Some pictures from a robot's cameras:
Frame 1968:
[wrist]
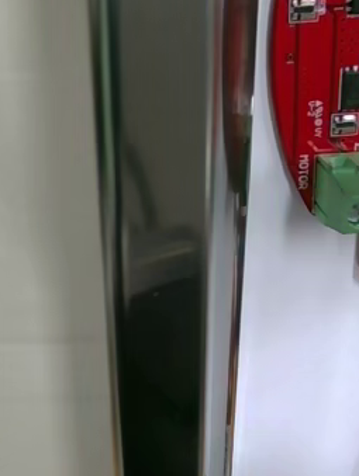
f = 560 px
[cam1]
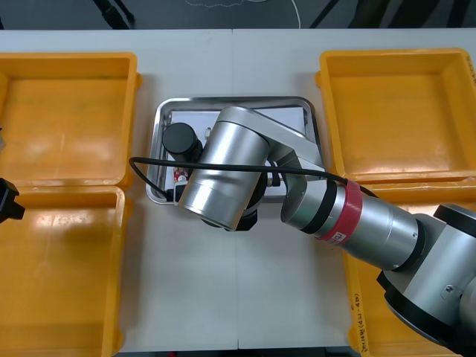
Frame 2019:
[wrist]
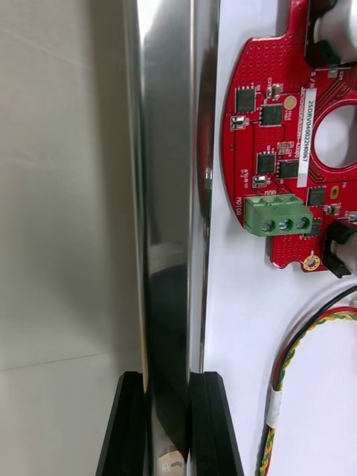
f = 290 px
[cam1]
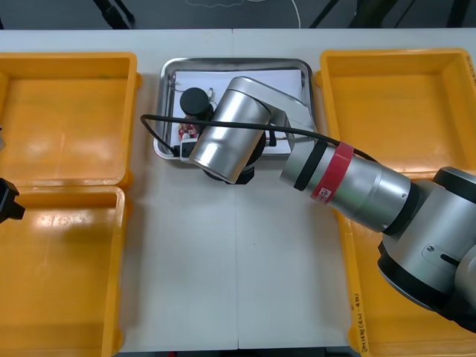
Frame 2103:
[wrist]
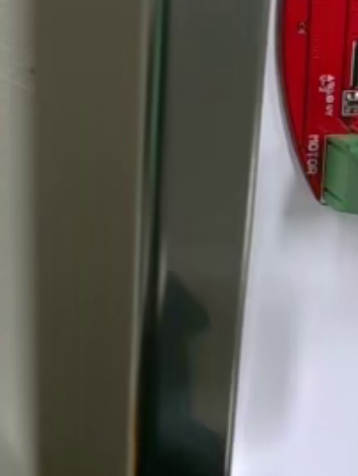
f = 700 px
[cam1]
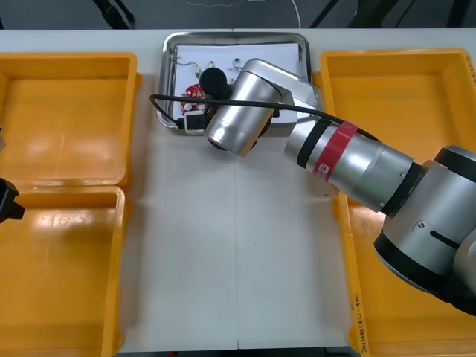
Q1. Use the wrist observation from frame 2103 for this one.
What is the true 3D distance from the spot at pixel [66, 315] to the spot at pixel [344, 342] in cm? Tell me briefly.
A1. roughly 5.4 centimetres

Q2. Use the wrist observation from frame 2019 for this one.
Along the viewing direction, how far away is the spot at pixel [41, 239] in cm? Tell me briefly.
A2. Close to 8.8 centimetres.

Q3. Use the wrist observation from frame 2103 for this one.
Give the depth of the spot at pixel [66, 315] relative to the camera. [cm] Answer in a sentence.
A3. The spot at pixel [66, 315] sits about 9.9 centimetres away.

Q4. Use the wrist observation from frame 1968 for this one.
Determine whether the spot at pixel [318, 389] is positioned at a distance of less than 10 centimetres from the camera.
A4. no

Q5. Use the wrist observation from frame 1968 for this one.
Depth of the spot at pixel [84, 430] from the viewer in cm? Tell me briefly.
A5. Estimated at 15.0 centimetres.

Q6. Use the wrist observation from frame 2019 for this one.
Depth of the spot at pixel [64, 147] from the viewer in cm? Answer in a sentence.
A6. The camera is 8.0 centimetres from the spot at pixel [64, 147].

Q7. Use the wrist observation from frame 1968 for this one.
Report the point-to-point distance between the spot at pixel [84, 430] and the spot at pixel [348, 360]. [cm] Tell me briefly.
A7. 7.3 centimetres

